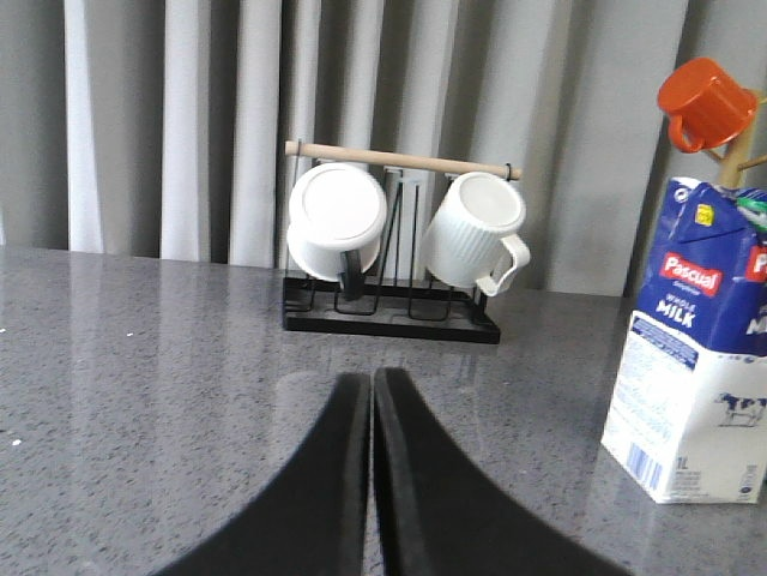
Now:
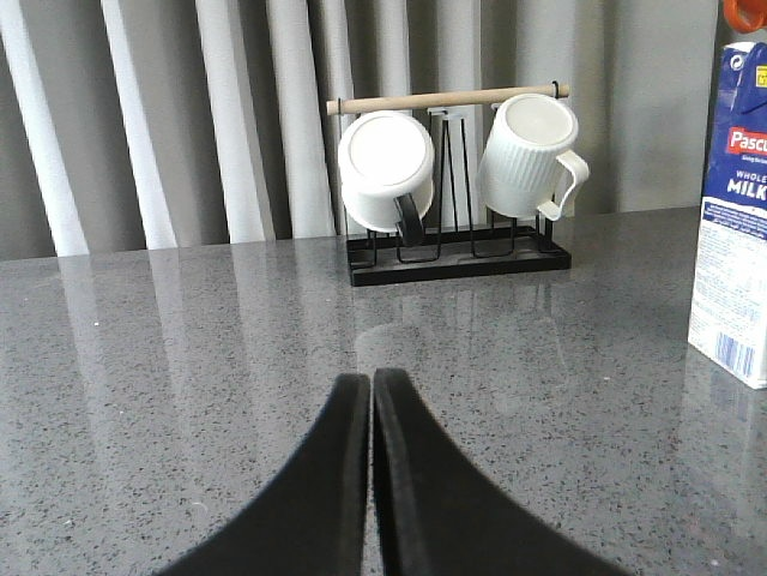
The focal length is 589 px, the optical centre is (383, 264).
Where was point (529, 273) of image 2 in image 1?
[459, 342]
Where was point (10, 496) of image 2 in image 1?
out of view
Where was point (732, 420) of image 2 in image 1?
[636, 534]
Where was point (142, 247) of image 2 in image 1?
[64, 248]
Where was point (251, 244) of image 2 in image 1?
[183, 263]
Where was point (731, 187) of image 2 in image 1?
[661, 308]
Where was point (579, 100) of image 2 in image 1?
[527, 181]
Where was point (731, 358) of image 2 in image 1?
[640, 469]
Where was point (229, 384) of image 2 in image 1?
[140, 425]
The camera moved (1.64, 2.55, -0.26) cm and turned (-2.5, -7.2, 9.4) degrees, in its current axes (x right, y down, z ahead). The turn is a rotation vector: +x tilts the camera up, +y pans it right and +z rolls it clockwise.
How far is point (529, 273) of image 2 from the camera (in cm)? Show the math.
Same point in image 1: (459, 342)
Lens distortion: small
Corrected for the turn = (459, 342) rotated by (2.5, 7.2, -9.4) degrees = (545, 298)
Parallax in y = 298 - 273 = 25 px
Pixels from centre = 298 - 264 = 34 px
Depth = (focal length * move down - pixels from centre * move ahead) / parallax = (589 * 2.55 - 34 * (-0.26)) / 25 = (1501.95 - (-8.84)) / 25 = 1510.79 / 25 = 60.4 cm
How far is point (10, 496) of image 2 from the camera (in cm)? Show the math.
Same point in image 1: out of view, so can't triangulate
Depth ≈ 31.0 cm
